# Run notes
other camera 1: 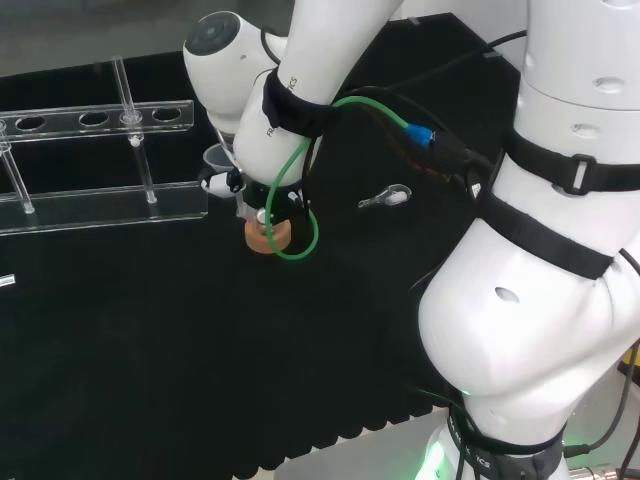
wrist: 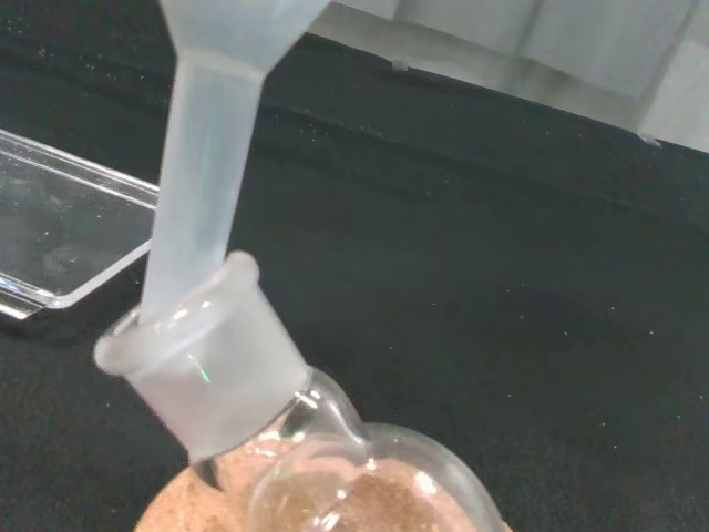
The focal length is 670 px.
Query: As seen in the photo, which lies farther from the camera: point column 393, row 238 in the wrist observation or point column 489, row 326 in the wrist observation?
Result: point column 393, row 238 in the wrist observation
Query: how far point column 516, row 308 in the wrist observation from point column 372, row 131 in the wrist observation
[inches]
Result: roughly 9.0 in
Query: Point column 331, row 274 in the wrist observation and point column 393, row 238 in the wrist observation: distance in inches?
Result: roughly 2.3 in
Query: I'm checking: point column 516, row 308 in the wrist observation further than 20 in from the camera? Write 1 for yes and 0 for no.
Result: 0
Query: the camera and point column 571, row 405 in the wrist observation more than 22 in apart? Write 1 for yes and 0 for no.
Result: 0
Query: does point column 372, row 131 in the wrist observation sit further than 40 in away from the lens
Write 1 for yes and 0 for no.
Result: 0
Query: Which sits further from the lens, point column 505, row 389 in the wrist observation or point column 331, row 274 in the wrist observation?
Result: point column 331, row 274 in the wrist observation
